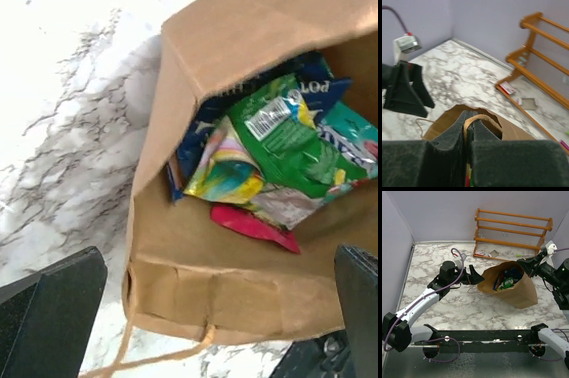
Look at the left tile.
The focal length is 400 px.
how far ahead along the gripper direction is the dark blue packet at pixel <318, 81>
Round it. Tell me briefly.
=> The dark blue packet at pixel <318, 81>: 18 cm.
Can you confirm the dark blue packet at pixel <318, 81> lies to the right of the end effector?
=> Yes.
